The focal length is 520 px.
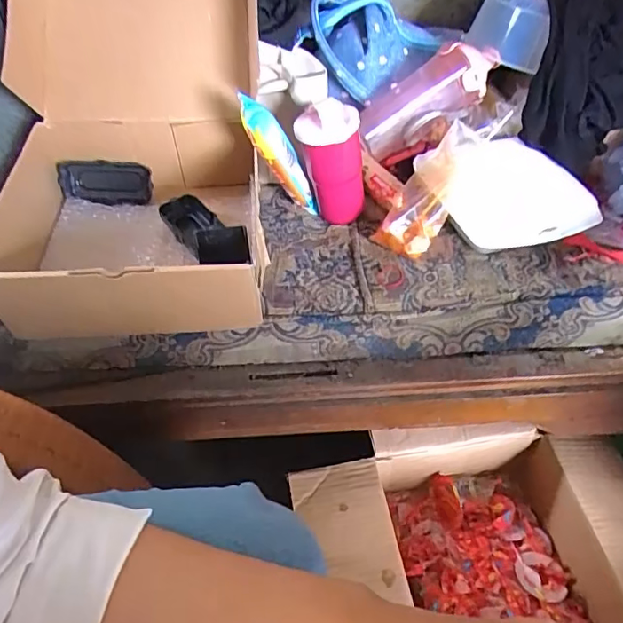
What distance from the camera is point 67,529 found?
283 millimetres

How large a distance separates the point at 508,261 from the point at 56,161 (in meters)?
0.59

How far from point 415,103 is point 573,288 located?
1.101 feet

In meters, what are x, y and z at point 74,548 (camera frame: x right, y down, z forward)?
(-0.125, 0.125, 0.277)

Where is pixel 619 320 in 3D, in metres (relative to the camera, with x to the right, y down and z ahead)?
(0.348, 0.011, 0.592)

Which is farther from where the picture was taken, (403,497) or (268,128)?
(403,497)

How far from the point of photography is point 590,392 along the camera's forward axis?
1.999 feet

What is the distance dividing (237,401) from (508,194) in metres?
0.41

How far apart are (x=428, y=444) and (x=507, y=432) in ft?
0.36

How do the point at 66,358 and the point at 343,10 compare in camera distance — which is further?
the point at 343,10

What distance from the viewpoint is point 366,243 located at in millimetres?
664

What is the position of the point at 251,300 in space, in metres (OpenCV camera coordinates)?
(-0.059, -0.011, 0.514)

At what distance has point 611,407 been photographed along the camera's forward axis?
24.70 inches

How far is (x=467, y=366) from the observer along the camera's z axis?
59.1 centimetres

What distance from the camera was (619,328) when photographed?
23.50 inches

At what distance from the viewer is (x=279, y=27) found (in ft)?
2.33

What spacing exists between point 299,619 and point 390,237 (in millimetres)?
459

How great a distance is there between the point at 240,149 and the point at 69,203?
9.04 inches

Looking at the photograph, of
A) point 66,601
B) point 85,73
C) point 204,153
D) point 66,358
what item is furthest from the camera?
point 85,73

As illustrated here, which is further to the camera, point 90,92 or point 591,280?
point 90,92

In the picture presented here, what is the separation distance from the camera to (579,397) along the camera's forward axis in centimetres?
61.4

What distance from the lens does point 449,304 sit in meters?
0.59

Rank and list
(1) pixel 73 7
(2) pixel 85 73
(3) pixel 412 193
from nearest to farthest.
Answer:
(3) pixel 412 193 < (1) pixel 73 7 < (2) pixel 85 73
